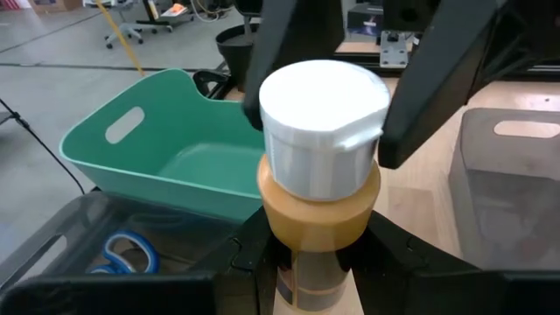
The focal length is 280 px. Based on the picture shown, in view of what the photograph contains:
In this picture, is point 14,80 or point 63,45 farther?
point 63,45

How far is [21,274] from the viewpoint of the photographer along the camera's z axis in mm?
231

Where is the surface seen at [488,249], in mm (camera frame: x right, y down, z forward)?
(197, 85, 268)

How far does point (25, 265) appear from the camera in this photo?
0.234 meters

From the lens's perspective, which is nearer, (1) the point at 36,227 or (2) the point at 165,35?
(1) the point at 36,227

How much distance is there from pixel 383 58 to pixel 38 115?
9.542ft

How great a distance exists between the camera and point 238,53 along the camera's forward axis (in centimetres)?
48.2

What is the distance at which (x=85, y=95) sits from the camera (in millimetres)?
2551

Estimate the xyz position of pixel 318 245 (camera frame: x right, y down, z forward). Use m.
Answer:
(0.010, 0.023, 0.076)

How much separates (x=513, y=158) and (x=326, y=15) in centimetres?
33.0

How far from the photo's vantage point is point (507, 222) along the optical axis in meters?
0.286

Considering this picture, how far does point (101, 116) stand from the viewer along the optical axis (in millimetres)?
305

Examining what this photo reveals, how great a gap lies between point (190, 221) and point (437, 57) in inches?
10.64

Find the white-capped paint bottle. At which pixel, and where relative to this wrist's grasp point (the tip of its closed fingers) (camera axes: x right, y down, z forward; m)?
[323,189], offset (-0.001, -0.012, -0.043)

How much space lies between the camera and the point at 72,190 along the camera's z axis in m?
1.659

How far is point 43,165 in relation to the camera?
6.115ft

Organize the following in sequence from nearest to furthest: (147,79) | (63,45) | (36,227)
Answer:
(147,79)
(36,227)
(63,45)

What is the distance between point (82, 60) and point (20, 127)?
1284mm
